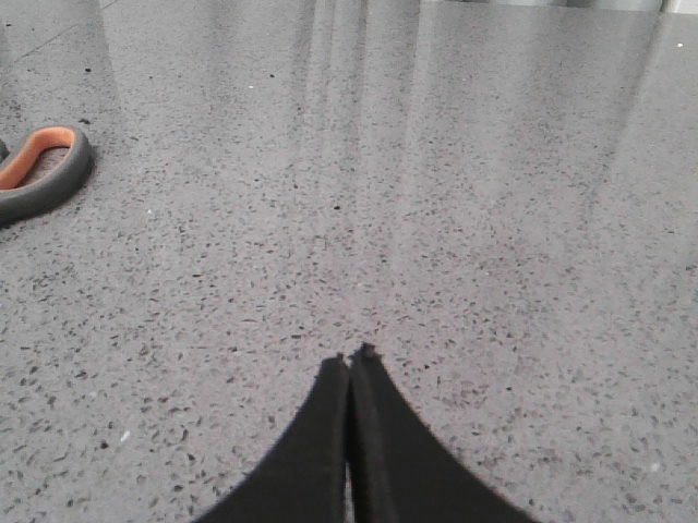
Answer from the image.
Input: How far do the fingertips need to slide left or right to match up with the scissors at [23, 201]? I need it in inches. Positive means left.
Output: 5.4
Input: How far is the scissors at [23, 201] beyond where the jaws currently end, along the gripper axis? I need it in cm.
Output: 12.2
